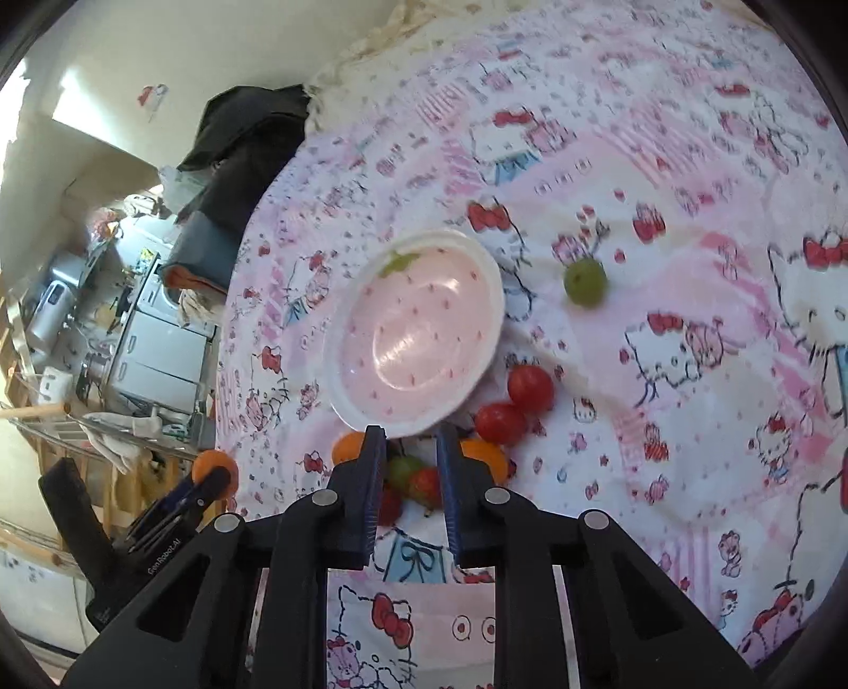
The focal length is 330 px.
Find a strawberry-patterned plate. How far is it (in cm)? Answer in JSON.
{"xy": [413, 333], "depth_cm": 30.6}
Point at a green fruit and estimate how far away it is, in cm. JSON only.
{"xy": [584, 281], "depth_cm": 18.9}
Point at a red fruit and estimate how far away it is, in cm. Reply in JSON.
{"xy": [531, 386], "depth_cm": 19.3}
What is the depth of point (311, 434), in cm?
32.3
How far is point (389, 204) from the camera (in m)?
0.39
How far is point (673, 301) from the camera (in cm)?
15.3
